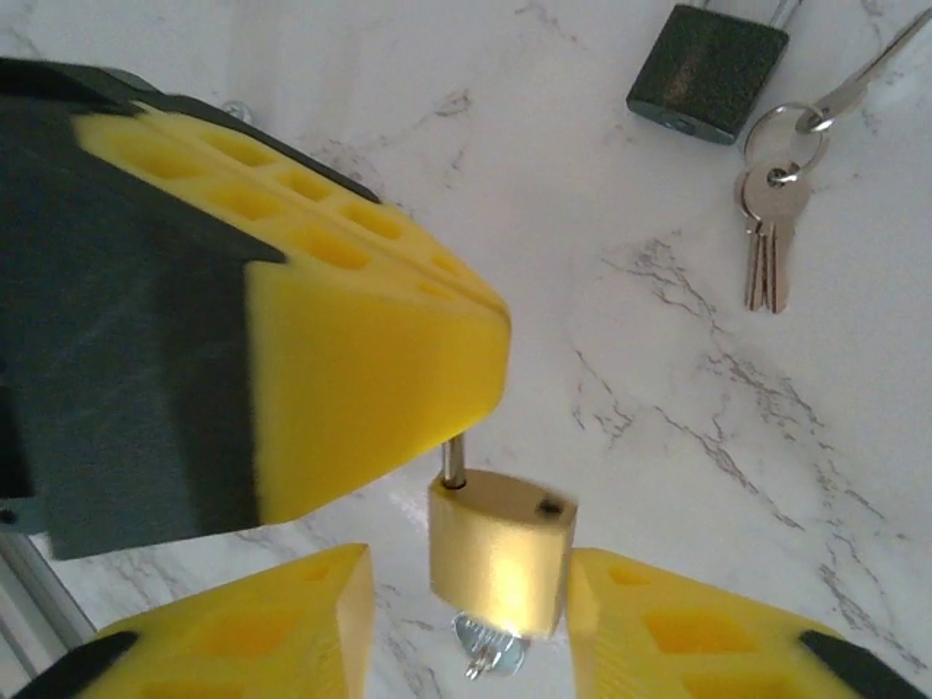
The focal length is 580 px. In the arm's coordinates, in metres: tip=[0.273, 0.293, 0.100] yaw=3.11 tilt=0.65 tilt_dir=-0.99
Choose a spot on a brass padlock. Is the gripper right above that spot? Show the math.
Brass padlock: at (503, 546)
Spot straight below the gripper: (469, 575)
Offset right in the picture ≈ 0.007 m
Offset up in the picture ≈ 0.006 m
Picture right, in the arm's axes = (cos(yaw), sin(yaw)) = (cos(3.11), sin(3.11)) = (-1.000, 0.032)
Picture up, in the arm's axes = (-sin(yaw), cos(yaw)) = (-0.032, -1.000)
Move = offset right · picture right + offset up · picture up = 0.007 · (-1.000, 0.032) + 0.006 · (-0.032, -1.000) = (-0.007, -0.006) m
Goal = tip + move = (0.273, 0.293) + (-0.007, -0.006) = (0.266, 0.287) m
Distance to move = √((-0.007)² + (-0.006)²) = 0.009 m
Lined up (within 0.02 m)? 0.009 < 0.02, so yes
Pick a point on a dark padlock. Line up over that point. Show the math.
Dark padlock: at (709, 70)
Spot straight below the gripper: (469, 575)
Offset right in the picture ≈ 0.038 m
Offset up in the picture ≈ 0.115 m
Picture right, in the arm's axes = (cos(yaw), sin(yaw)) = (cos(3.11), sin(3.11)) = (-1.000, 0.032)
Picture up, in the arm's axes = (-sin(yaw), cos(yaw)) = (-0.032, -1.000)
Move = offset right · picture right + offset up · picture up = 0.038 · (-1.000, 0.032) + 0.115 · (-0.032, -1.000) = (-0.042, -0.114) m
Goal = tip + move = (0.273, 0.293) + (-0.042, -0.114) = (0.231, 0.179) m
Distance to move = √((-0.042)² + (-0.114)²) = 0.121 m
Lined up already (within 0.02 m)? 0.121 ≥ 0.02, so no
